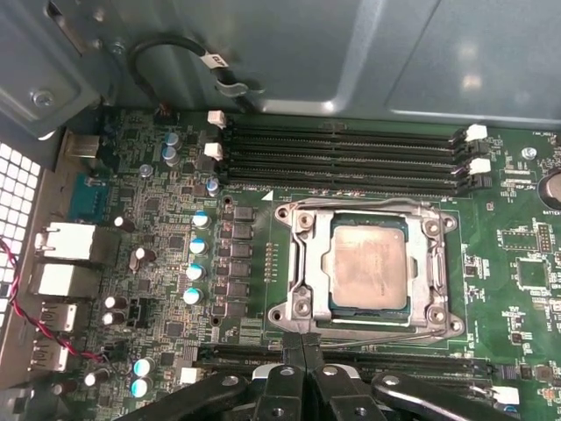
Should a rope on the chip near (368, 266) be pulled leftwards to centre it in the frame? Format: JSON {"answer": "yes"}
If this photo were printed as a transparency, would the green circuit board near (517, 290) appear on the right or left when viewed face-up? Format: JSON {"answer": "right"}
